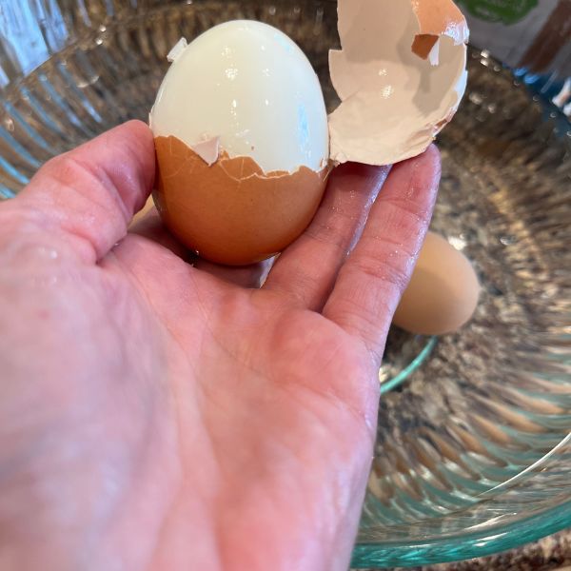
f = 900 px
Distance of the hard boiled egg at pixel 240,143 from the lens? Report lengths in cm.
Answer: 20.7 cm
How far into the scene is the spot at pixel 248,348, counting from the camera? Report lengths in cm.
Answer: 20.9 cm
Checking: how far is the spot at pixel 71,229 from my camera right now? Report lengths in cm.
Answer: 19.7 cm
